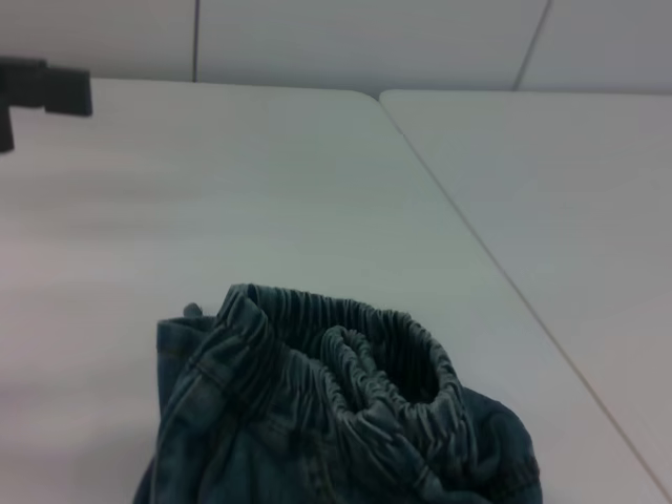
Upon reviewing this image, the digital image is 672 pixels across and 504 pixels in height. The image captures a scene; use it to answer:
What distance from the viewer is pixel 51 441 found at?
31.1 cm

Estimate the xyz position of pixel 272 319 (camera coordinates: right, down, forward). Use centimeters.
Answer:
(-3.7, 3.4, 33.1)

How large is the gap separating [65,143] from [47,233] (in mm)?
112

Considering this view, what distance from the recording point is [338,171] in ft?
1.79

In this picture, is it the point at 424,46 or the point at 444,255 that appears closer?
the point at 444,255

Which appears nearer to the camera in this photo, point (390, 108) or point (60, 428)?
point (60, 428)

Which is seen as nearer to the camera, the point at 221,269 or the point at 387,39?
the point at 221,269

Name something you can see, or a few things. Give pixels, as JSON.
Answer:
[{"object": "dark block", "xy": [43, 89]}, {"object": "gathered waist", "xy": [366, 362]}]

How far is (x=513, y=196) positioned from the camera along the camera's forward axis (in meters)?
0.57

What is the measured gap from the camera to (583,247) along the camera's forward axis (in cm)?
52.8

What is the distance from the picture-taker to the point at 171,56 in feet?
1.94

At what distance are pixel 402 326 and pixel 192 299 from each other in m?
0.14

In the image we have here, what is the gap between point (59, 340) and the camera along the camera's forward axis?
0.36 meters

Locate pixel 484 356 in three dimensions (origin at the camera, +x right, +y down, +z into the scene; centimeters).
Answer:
(9.1, 6.6, 41.2)

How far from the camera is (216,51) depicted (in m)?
0.60

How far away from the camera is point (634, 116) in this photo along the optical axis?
2.457ft

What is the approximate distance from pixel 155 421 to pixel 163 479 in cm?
4.6

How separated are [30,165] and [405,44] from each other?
1.229 ft
